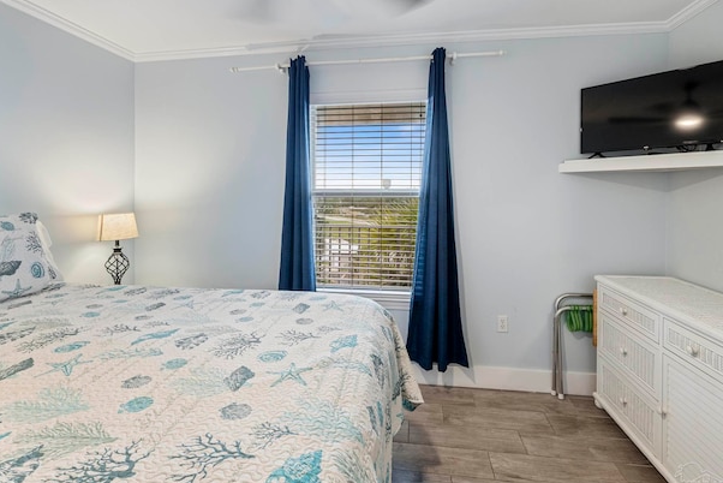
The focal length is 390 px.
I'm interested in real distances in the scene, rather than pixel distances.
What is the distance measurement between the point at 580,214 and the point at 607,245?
28 cm

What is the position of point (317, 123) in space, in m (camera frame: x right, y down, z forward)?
(-0.34, -0.92, 3.09)

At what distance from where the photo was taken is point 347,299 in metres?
2.01

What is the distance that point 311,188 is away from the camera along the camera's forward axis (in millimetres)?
3049

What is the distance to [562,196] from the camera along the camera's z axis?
276 cm

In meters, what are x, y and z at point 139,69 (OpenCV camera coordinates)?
(-1.83, -1.42, 3.25)

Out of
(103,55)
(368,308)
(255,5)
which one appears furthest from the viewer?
(103,55)

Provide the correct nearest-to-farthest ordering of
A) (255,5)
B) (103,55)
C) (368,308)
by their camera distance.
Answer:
(368,308)
(255,5)
(103,55)

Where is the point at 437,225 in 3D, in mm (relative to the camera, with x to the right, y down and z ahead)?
(536, -113, 2784)

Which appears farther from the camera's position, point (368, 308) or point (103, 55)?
point (103, 55)

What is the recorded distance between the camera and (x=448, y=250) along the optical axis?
280cm

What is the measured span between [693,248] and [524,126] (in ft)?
4.15

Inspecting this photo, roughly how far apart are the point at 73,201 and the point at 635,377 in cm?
368

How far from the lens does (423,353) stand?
2818 millimetres

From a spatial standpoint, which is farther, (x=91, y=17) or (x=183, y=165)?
(x=183, y=165)

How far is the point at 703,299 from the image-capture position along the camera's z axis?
1.98m

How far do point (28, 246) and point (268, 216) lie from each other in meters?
1.49

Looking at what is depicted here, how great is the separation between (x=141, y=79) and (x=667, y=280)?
4103mm

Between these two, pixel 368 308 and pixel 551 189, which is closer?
pixel 368 308

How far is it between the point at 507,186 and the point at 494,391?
1469 millimetres

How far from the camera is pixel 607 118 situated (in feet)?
8.37

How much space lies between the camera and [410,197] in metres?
3.00

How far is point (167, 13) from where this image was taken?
2540 mm
